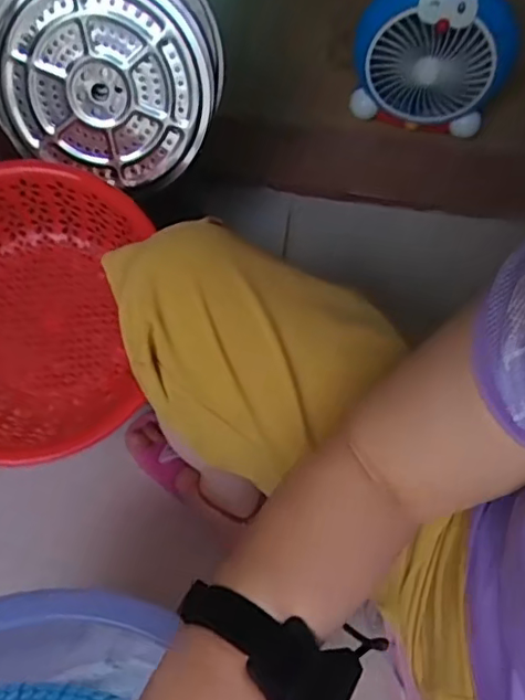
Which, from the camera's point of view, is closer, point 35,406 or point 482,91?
point 35,406

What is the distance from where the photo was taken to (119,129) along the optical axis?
0.74m

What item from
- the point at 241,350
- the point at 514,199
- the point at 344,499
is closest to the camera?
the point at 344,499

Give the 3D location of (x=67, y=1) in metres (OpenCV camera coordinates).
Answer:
(-0.212, -0.380, 0.673)

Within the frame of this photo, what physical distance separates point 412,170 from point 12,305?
0.71 metres

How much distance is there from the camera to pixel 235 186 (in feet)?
3.29

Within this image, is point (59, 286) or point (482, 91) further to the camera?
point (482, 91)

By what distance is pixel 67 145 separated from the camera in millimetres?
746

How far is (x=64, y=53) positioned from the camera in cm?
69.3

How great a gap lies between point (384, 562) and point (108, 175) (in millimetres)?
593

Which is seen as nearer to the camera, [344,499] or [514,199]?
[344,499]

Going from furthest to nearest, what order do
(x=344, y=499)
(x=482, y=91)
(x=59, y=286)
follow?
(x=482, y=91)
(x=59, y=286)
(x=344, y=499)

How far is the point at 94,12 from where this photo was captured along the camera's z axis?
2.206ft

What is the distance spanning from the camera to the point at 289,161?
1093 millimetres

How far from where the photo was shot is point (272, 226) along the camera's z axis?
1.03 meters

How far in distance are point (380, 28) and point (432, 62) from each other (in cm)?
9.5

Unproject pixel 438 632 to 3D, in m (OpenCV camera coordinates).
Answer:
(0.115, 0.184, 0.420)

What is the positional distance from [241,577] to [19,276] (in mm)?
530

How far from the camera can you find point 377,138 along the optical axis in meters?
1.09

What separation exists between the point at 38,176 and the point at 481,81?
69.0cm

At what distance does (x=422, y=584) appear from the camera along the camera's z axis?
1.441 feet

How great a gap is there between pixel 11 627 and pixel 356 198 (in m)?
0.78

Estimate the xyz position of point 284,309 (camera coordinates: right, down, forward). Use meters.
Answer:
(0.016, -0.030, 0.460)
